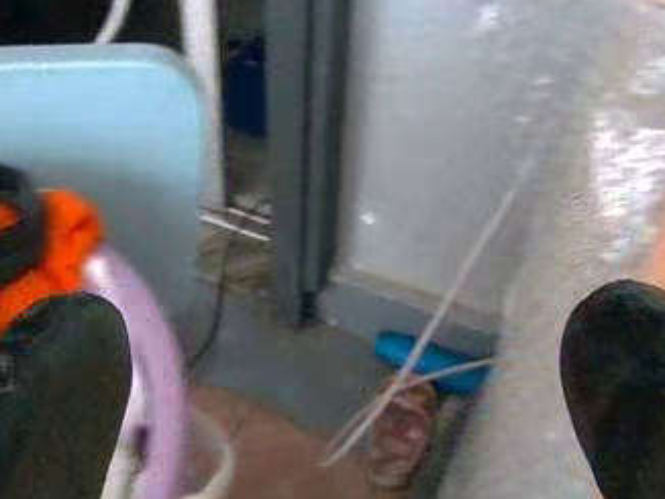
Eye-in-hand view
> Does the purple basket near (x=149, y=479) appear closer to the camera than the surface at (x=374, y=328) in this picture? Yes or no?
yes
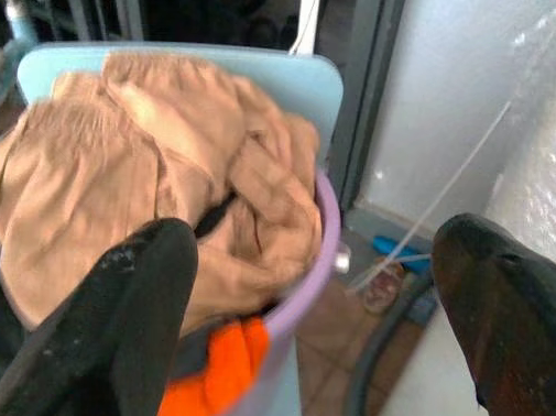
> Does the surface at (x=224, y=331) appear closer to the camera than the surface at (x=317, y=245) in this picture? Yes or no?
yes
